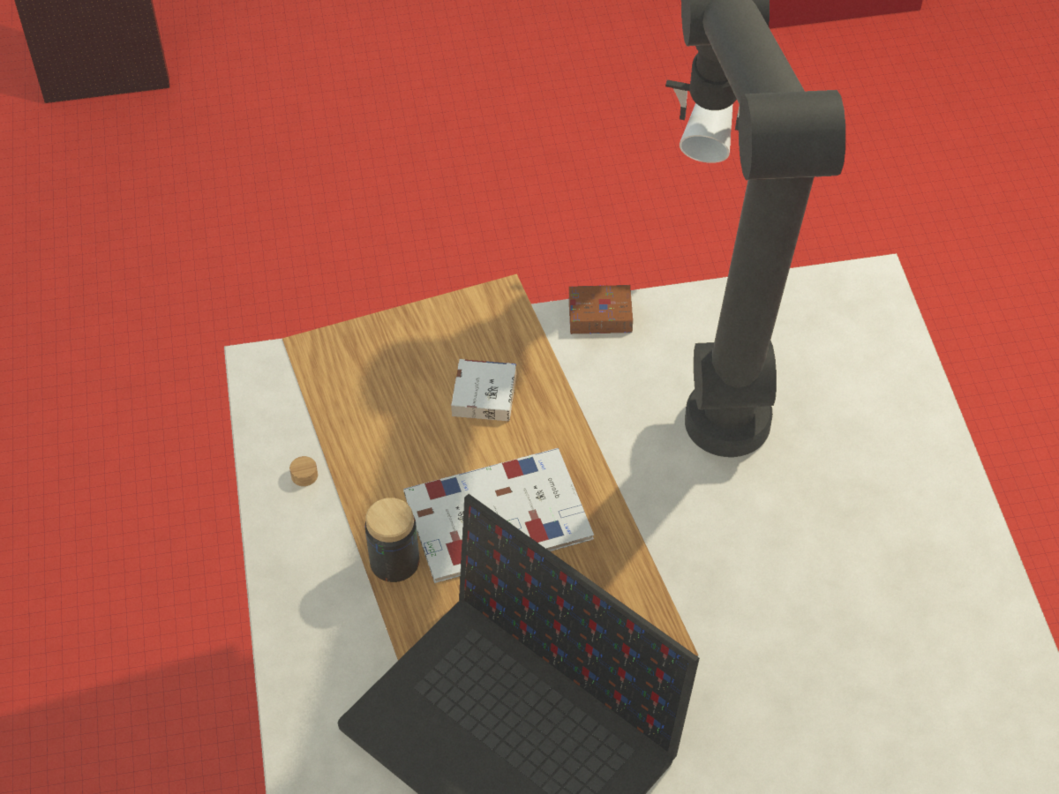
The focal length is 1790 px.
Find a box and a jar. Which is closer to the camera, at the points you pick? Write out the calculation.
Box: pixel (484, 390), depth ≈ 249.4 cm
Jar: pixel (392, 540), depth ≈ 225.4 cm
Comparison: 225.4 < 249.4
Closer: jar
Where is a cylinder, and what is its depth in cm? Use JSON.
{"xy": [304, 471], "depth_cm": 242.0}
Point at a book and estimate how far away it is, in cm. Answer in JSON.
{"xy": [509, 492], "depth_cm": 240.7}
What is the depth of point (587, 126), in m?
3.93
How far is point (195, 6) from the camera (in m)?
4.18
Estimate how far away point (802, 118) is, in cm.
186.4
